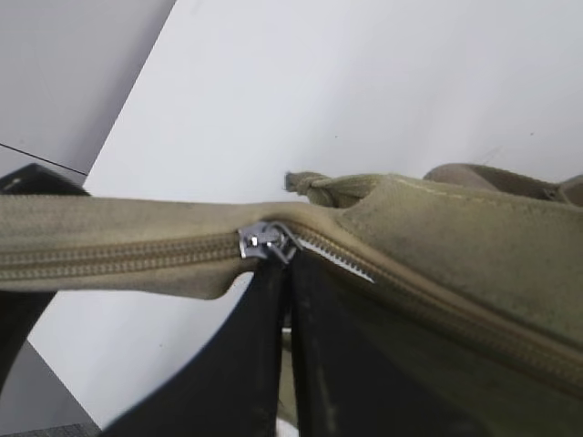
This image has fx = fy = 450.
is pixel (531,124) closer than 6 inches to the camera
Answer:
Nope.
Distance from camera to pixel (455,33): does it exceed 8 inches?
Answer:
Yep.
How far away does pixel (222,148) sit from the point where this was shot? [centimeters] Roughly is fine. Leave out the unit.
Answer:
43
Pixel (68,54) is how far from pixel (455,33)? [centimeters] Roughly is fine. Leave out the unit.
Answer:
46
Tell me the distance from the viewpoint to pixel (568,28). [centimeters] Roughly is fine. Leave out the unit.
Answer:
31
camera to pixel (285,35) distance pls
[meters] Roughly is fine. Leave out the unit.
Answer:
0.43
